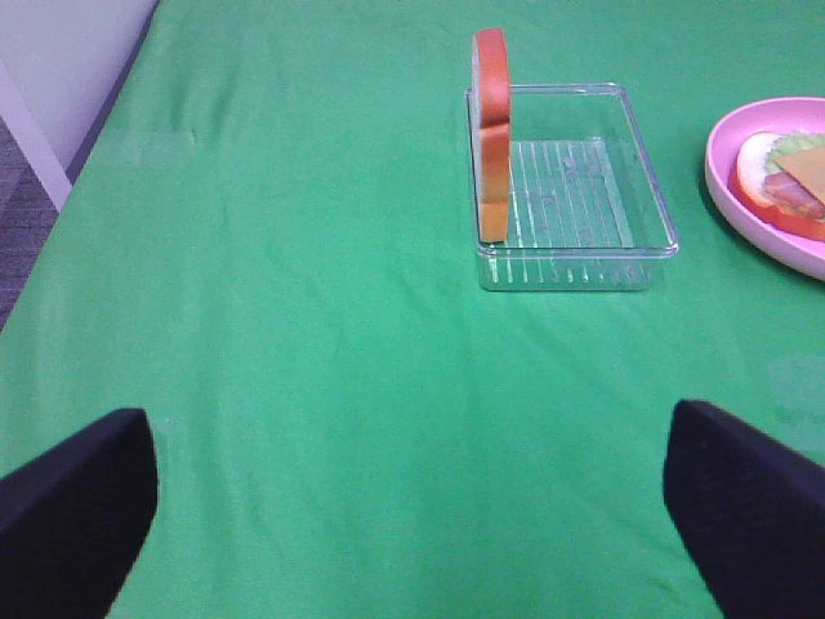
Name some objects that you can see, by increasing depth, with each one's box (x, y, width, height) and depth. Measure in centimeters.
- sandwich: [730, 132, 95, 109]; 48.8 cm
- pink plate: [705, 97, 120, 184]; 55.8 cm

